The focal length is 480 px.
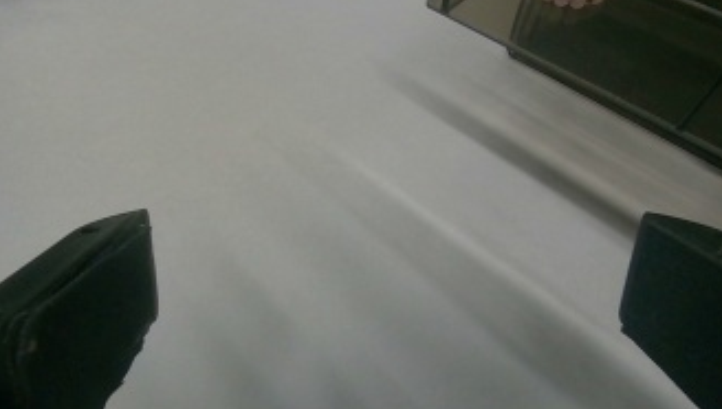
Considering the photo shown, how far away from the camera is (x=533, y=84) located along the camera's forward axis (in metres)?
0.230

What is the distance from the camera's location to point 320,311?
0.156m

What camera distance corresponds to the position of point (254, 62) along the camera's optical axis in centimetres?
22.9

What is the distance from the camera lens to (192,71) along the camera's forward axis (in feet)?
0.734

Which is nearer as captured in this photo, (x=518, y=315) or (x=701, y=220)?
(x=518, y=315)

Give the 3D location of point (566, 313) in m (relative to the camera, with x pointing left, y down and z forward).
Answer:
(-0.067, 0.036, 0.160)

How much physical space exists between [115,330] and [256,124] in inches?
5.59

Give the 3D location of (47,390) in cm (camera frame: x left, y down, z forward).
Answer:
(4.0, 2.4, 5.9)

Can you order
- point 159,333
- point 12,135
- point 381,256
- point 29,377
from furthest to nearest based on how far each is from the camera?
point 12,135 > point 381,256 > point 159,333 > point 29,377

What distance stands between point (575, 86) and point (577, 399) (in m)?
0.143

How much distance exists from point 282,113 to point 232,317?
0.096 metres

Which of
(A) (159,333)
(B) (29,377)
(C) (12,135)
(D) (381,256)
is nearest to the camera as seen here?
(B) (29,377)

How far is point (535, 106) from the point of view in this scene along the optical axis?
0.724 feet

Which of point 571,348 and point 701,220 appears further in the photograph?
point 701,220

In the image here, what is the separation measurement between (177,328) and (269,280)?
0.108ft

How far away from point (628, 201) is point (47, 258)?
7.63 inches

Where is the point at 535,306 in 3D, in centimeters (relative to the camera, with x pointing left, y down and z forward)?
(-5.8, 3.4, 16.2)

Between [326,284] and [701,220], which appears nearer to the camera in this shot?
[326,284]

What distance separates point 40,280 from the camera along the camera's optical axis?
63 millimetres

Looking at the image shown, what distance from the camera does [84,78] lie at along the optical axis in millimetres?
217

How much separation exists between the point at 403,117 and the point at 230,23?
11.1 cm

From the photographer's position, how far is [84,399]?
66 millimetres

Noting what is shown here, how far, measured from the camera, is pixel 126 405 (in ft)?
0.444
